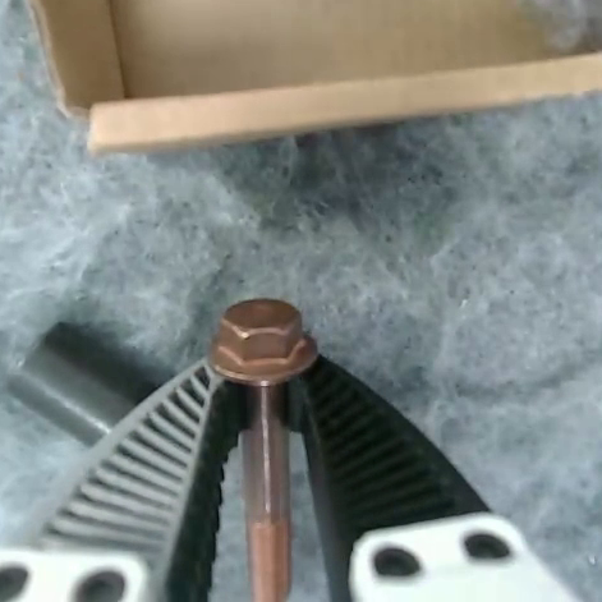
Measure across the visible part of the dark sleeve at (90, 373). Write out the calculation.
Real span ~ 2.1 cm
Endpoints: (53, 422), (117, 341)
Span in pixels = sqrt((117 - 53)**2 + (422 - 341)**2) = 103 px
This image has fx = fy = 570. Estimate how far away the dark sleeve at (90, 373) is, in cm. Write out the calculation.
Depth = focal length * real span / span in pixels = 570 * 2.1 / 103 = 11.6 cm
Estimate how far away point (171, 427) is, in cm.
9.9
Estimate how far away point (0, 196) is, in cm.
11.5
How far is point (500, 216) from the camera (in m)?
0.12
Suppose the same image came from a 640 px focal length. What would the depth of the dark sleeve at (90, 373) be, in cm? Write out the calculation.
Depth = focal length * real span / span in pixels = 640 * 2.1 / 103 = 13.0 cm
